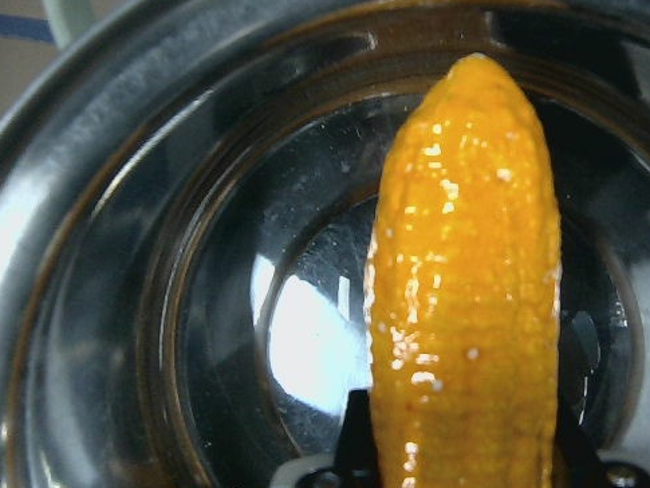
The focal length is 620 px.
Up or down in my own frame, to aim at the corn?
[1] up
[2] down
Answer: 1
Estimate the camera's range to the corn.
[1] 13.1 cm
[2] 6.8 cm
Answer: 1
